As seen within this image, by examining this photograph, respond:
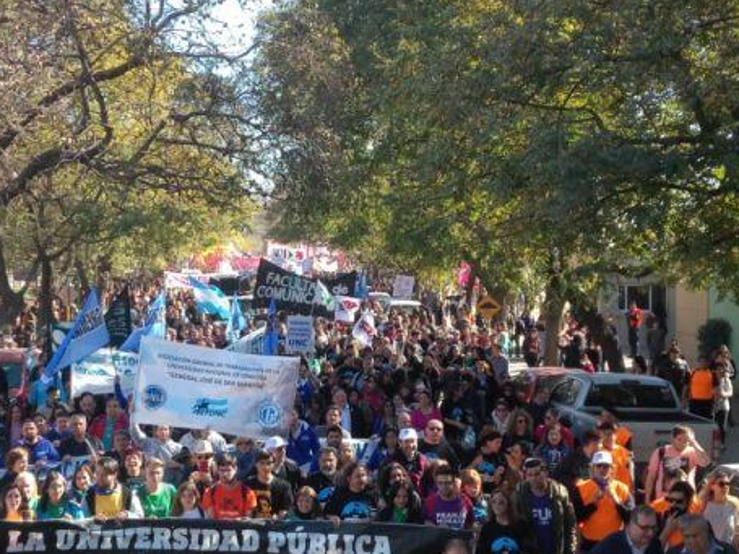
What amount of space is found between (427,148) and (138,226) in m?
13.8

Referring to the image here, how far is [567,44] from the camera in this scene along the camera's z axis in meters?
15.9

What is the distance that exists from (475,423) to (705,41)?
5.86 meters

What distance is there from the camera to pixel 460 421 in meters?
18.1

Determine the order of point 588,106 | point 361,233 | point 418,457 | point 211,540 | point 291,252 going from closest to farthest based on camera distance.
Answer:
point 211,540 → point 418,457 → point 588,106 → point 361,233 → point 291,252

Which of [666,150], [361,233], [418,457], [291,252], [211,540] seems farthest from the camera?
[291,252]

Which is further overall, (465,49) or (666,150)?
(465,49)

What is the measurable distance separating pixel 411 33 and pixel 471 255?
4.49m

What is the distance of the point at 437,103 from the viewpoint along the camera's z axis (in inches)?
682

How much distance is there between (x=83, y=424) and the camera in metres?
13.4

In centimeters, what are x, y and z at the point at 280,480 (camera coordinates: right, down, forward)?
(-75, 170, 1144)

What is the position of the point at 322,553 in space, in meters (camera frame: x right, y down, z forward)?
(-0.35, 2.03, 10.05)

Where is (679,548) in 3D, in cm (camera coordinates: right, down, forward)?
(197, 172, 878)

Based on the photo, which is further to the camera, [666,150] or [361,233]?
[361,233]

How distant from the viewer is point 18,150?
62.6 ft

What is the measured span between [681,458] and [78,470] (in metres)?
5.15

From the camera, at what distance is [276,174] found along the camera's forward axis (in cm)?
1820

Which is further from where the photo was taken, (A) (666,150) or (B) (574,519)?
(A) (666,150)

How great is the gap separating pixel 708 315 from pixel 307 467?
75.6ft

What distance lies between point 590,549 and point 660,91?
7100 millimetres

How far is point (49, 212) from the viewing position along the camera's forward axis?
3316cm

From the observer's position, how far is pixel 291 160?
18.0 meters

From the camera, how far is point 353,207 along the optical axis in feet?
72.3
